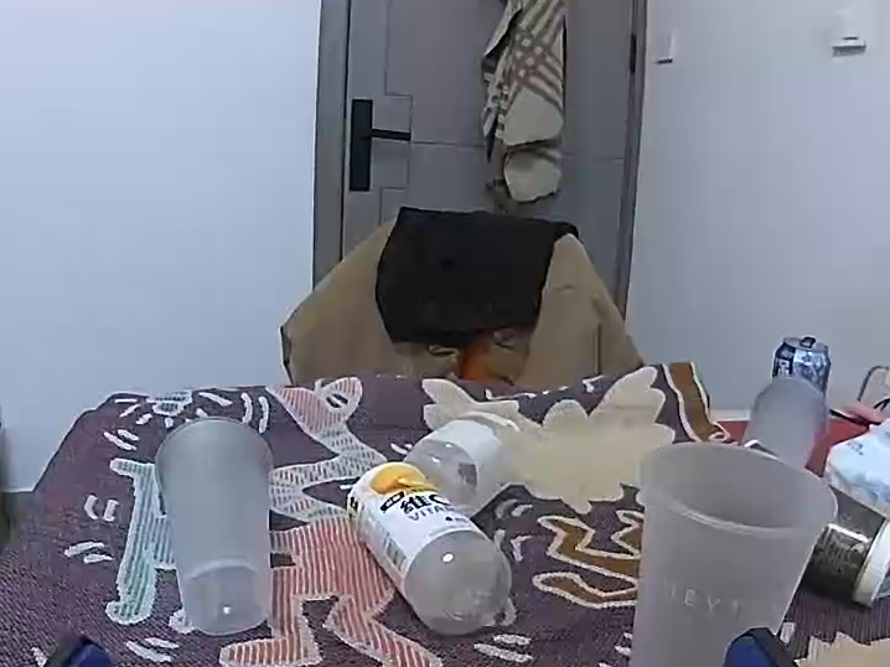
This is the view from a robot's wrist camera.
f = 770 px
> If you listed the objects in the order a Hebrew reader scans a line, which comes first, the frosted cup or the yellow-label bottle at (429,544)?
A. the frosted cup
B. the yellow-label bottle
B
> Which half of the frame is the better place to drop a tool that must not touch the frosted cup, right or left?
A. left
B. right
B
